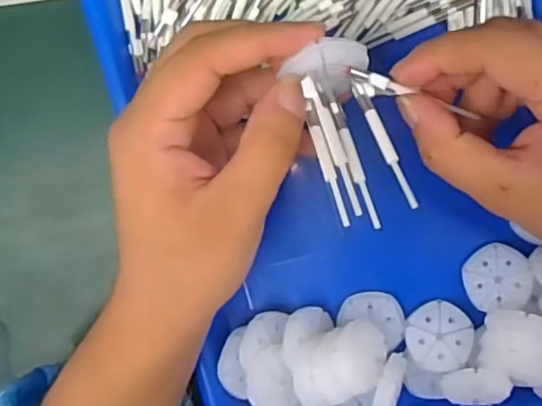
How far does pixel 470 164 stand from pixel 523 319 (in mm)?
112

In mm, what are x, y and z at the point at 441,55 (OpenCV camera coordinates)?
(69, -59, 235)

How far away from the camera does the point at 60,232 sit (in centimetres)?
37.9

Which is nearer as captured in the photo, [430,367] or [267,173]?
[267,173]

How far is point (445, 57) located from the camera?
0.767ft

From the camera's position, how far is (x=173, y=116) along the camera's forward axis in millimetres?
245

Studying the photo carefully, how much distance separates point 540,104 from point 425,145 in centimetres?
5.1

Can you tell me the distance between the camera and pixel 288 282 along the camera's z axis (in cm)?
36.3

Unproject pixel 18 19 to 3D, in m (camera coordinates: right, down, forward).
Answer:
(-0.139, -0.105, 0.365)

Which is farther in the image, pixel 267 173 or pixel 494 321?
pixel 494 321

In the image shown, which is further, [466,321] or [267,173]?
[466,321]

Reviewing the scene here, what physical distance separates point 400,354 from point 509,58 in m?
0.19

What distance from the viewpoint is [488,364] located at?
0.32m

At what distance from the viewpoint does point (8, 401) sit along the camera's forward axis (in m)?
0.31

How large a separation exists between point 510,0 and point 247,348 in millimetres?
240

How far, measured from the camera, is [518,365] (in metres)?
0.32

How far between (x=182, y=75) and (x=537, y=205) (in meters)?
0.15

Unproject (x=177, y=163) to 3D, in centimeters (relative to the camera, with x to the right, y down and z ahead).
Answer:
(-3.5, -1.6, 24.9)

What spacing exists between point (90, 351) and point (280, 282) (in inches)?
4.45

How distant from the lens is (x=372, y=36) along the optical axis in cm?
33.0

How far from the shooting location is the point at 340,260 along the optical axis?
35.5 centimetres
